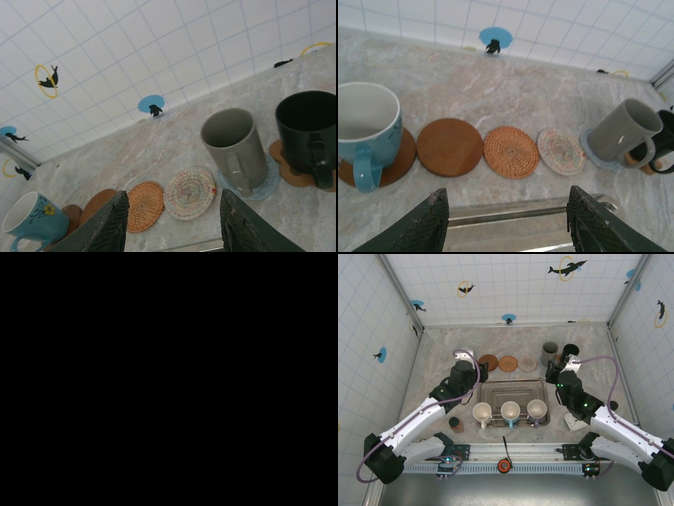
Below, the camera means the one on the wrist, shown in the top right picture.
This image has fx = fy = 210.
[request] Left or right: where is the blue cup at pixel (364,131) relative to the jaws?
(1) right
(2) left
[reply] (2) left
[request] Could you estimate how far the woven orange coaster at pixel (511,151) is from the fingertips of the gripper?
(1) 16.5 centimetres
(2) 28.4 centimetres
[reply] (2) 28.4 centimetres
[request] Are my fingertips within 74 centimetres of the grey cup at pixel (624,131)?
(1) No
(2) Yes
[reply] (2) Yes
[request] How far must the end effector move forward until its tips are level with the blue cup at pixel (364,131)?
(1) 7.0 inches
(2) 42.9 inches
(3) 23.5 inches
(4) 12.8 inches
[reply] (1) 7.0 inches
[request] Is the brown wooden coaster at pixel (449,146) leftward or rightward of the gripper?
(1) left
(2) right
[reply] (1) left
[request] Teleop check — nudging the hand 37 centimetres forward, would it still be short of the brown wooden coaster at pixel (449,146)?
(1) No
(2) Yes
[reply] (1) No
